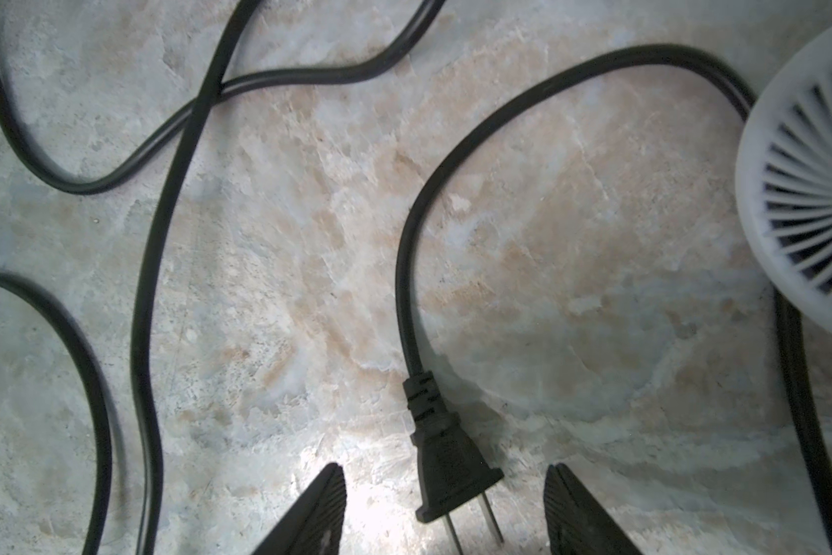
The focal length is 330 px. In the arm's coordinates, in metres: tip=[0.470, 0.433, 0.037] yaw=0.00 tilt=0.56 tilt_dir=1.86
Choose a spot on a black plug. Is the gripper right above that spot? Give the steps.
Black plug: pixel (456, 476)
Going straight down, the gripper lands at: (445, 474)
Gap right in the image ≈ 0.004 m
Gap up in the image ≈ -0.001 m
Image right, in the arm's axes = (cos(yaw), sin(yaw)) = (cos(0.00), sin(0.00)) = (1.000, 0.000)
Image up, in the arm's axes = (-sin(yaw), cos(yaw)) = (0.000, 1.000)
Move = gap right × image right + gap up × image up = 0.004 × (1.000, 0.000) + (-0.001) × (0.000, 1.000) = (0.004, -0.001) m
Target = tip + move = (0.470, 0.433) + (0.004, -0.001) = (0.474, 0.432) m
Length of the move = √(0.004² + (-0.001)²) = 0.004 m
Lined up (within 0.02 m)? 0.004 < 0.02, so yes
